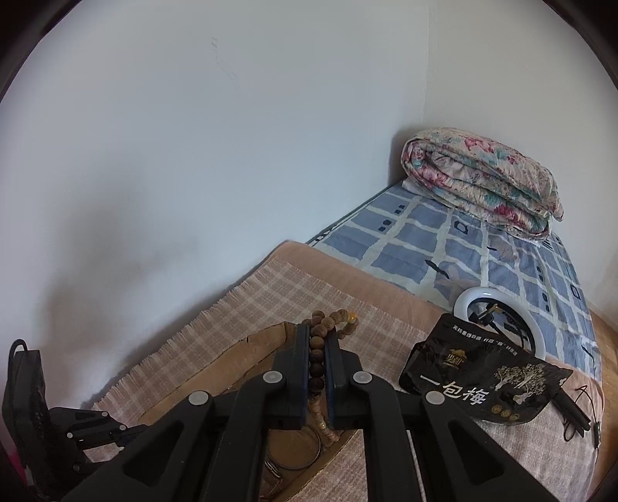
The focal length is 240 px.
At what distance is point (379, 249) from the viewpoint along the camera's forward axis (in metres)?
0.580

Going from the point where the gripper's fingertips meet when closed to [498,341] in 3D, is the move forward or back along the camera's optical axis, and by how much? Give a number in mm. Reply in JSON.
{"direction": "forward", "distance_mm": 65}

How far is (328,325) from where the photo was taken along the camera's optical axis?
0.374ft

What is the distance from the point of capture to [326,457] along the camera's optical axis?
0.199 metres

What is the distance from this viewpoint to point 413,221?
717 millimetres

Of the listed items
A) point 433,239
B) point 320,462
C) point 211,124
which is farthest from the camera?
point 433,239

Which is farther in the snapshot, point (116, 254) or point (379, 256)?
point (379, 256)

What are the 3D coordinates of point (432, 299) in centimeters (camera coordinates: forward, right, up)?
(44.3, 25.0, -6.4)

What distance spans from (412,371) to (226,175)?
1.266 ft

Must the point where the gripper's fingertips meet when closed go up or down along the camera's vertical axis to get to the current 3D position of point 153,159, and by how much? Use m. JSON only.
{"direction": "up", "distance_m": 0.173}

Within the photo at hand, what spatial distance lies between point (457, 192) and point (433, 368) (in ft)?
2.588

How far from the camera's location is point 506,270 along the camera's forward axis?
53.6 centimetres

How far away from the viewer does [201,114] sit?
245 millimetres

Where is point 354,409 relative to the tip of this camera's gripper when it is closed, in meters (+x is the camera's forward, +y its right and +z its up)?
(-0.063, 0.013, -0.009)

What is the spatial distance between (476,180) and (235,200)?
2.833ft

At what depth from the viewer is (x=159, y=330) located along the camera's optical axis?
0.336m

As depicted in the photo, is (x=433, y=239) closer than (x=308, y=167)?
No

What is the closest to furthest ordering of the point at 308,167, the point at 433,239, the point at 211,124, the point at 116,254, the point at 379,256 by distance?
the point at 116,254 → the point at 211,124 → the point at 308,167 → the point at 379,256 → the point at 433,239

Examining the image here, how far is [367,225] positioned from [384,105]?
43.5 cm

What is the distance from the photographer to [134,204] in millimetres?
231

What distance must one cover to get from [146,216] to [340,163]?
1.598ft

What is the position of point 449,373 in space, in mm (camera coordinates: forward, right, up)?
(237, 170, -130)

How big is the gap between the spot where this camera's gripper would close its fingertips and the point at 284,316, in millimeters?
275

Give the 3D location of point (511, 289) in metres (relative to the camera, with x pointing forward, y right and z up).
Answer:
(0.478, 0.549, -0.055)

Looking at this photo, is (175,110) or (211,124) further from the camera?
(211,124)

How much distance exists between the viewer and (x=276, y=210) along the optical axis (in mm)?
470

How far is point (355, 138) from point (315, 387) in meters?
0.661
